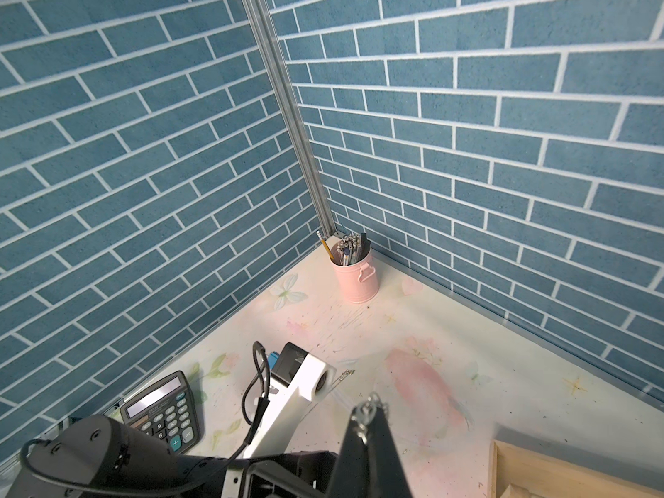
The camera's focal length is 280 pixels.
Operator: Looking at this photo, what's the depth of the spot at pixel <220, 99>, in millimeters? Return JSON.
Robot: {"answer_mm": 621}
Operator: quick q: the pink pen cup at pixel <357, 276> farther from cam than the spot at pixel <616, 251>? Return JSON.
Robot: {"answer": true}
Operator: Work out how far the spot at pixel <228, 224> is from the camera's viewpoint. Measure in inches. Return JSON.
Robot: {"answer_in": 28.4}
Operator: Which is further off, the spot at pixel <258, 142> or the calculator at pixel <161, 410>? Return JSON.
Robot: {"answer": "spot at pixel <258, 142>"}
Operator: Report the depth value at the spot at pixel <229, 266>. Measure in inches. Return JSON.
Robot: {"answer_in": 29.9}
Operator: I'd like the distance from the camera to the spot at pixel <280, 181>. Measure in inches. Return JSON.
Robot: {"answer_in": 30.3}
